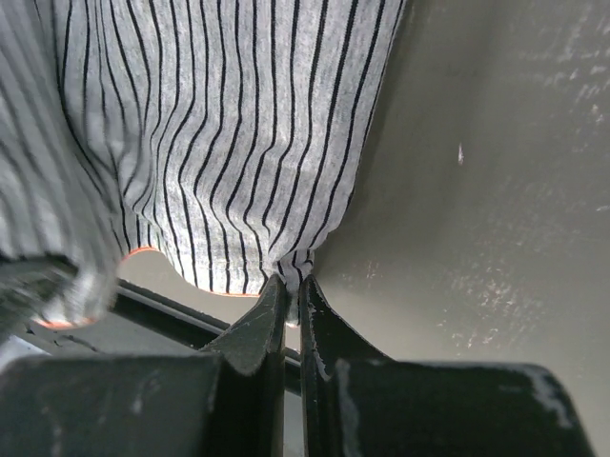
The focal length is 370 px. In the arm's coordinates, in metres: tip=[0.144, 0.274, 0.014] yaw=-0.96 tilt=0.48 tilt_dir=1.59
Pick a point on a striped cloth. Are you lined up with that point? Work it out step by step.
Striped cloth: pixel (193, 130)
Where the gripper would land: (300, 275)
Offset right in the image ≈ -0.035 m
Offset up in the image ≈ 0.058 m
Image right, in the arm's axes = (cos(yaw), sin(yaw)) = (cos(-0.96), sin(-0.96)) = (0.574, -0.819)
Image up, in the arm's axes = (-sin(yaw), cos(yaw)) = (0.819, 0.574)
Move = offset right × image right + offset up × image up = -0.035 × (0.574, -0.819) + 0.058 × (0.819, 0.574) = (0.027, 0.062) m
Target = tip + move = (0.144, 0.274) + (0.027, 0.062) = (0.171, 0.336) m
Distance to move = √(0.027² + 0.062²) = 0.068 m
Lined up (within 0.02 m)? 0.068 ≥ 0.02, so no
